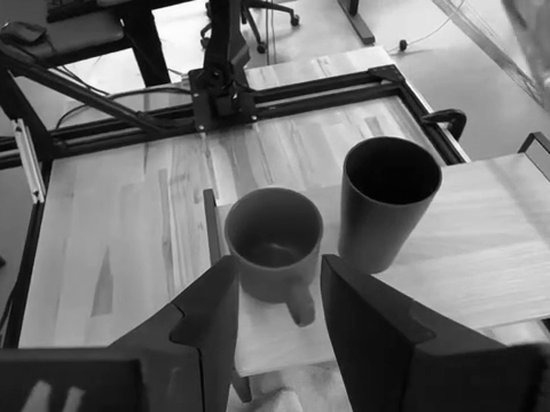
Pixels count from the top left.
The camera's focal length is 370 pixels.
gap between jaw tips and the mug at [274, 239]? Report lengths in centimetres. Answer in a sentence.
The mug at [274, 239] is 28.6cm away.
